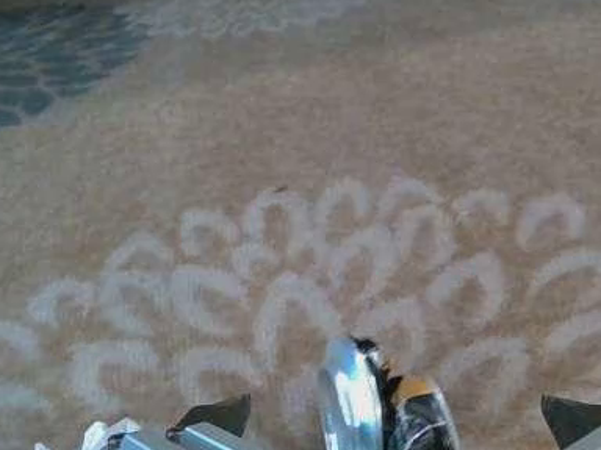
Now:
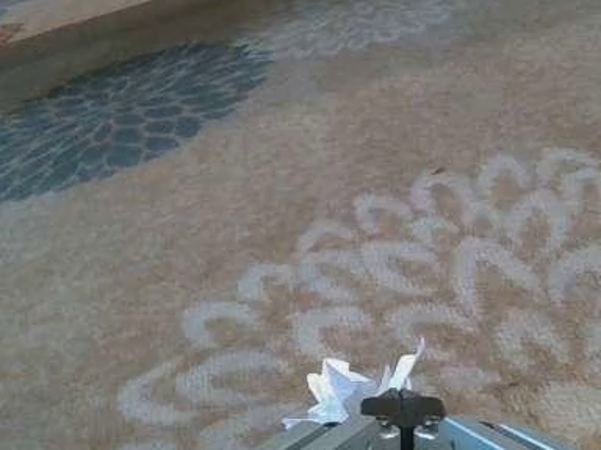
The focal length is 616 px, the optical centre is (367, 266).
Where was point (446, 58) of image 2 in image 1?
[326, 59]
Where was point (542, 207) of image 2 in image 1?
[371, 244]
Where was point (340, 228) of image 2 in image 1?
[158, 246]
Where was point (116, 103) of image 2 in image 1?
out of view
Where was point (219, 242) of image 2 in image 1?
[25, 247]
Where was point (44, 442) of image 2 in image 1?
out of view
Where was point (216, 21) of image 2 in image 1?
out of view
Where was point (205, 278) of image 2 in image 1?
out of view
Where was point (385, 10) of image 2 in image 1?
out of view
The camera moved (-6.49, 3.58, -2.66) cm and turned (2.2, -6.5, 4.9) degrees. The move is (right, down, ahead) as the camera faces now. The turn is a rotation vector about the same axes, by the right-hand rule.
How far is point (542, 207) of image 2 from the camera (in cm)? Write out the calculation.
In image 1: (371, 244)
Lens distortion: small
Corrected for the turn = (371, 244) rotated by (-2.2, 6.5, -4.9) degrees = (440, 264)
Shift in x = 440 - 542 = -102 px
Pixels from centre = 440 - 367 = 73 px
Depth = (focal length × move right - pixels from centre × move ahead) / shift = (616 × (-6.49) - 73 × (-2.66)) / (-102) = (-3997.84 - (-194.18)) / (-102) = -3803.66 / (-102) = 37.3 cm
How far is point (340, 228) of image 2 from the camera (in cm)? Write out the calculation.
In image 1: (158, 246)
Lens distortion: small
Corrected for the turn = (158, 246) rotated by (-2.2, 6.5, -4.9) degrees = (233, 284)
Shift in x = 233 - 340 = -107 px
Pixels from centre = 233 - 367 = -134 px
Depth = (focal length × move right - pixels from centre × move ahead) / shift = (616 × (-6.49) - (-134) × (-2.66)) / (-107) = (-3997.84 - 356.44) / (-107) = -4354.28 / (-107) = 40.7 cm
